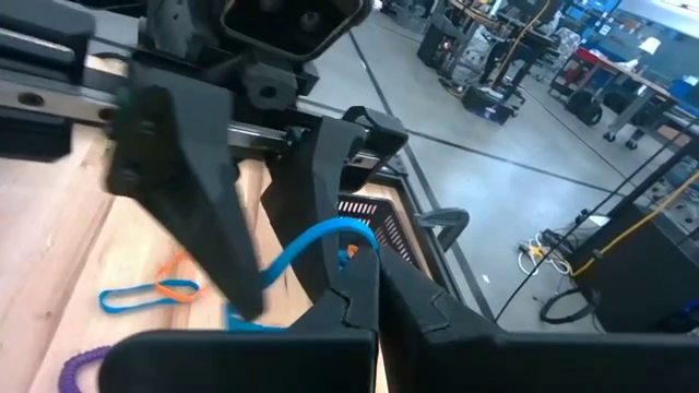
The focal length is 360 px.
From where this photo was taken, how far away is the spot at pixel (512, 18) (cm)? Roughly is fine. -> Estimated at 400 centimeters.
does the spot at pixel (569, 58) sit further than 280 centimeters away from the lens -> Yes
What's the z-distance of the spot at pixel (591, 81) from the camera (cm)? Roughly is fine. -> Approximately 522 centimeters.
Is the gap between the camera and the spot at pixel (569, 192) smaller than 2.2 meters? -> No
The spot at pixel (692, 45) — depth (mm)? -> 4246 millimeters from the camera.
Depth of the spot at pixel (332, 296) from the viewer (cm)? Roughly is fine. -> It's roughly 7 centimeters from the lens.
